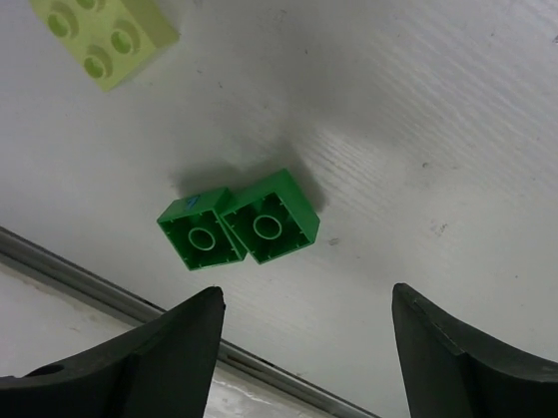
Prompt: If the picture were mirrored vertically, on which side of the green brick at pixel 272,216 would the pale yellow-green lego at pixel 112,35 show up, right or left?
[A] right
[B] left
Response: B

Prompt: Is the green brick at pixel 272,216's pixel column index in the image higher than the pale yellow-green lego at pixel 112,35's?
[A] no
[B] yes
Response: B

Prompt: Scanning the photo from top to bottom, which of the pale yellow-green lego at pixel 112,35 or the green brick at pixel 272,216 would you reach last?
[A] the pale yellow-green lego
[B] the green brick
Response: B

